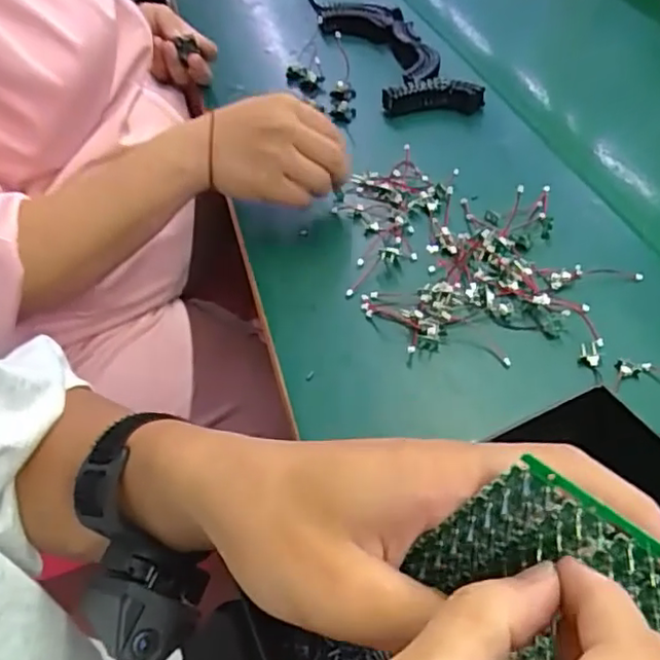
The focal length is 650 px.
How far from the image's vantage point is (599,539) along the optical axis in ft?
0.574

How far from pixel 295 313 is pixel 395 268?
8.6cm

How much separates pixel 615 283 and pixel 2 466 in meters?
0.425

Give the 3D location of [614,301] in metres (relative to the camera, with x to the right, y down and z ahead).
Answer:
(0.222, -0.021, 0.506)

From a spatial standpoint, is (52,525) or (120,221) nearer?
(52,525)

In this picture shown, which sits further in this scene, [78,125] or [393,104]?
[393,104]

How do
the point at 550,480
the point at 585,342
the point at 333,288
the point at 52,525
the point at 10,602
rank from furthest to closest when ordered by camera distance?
the point at 333,288, the point at 585,342, the point at 52,525, the point at 10,602, the point at 550,480

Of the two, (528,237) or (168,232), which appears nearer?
(528,237)

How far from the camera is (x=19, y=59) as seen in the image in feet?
1.771

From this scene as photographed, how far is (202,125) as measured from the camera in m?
0.516

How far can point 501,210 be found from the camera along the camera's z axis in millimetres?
536

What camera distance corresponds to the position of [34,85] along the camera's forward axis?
0.553m

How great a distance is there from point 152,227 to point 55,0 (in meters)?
0.221

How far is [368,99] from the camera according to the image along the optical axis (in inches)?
28.32

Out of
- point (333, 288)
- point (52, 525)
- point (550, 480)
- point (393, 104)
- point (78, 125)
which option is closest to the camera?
point (550, 480)

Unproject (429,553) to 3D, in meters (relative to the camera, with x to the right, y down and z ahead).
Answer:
(0.030, 0.068, 0.193)

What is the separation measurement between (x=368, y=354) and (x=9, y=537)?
0.259 m

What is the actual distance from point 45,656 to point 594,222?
1.585 feet

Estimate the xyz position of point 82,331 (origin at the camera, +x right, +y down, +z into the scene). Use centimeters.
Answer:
(-24.5, 0.3, 65.5)

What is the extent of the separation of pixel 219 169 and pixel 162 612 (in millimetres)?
354

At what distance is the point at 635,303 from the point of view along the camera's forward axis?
506 mm

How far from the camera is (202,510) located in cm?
20.9

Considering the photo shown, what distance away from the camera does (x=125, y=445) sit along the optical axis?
0.863 ft
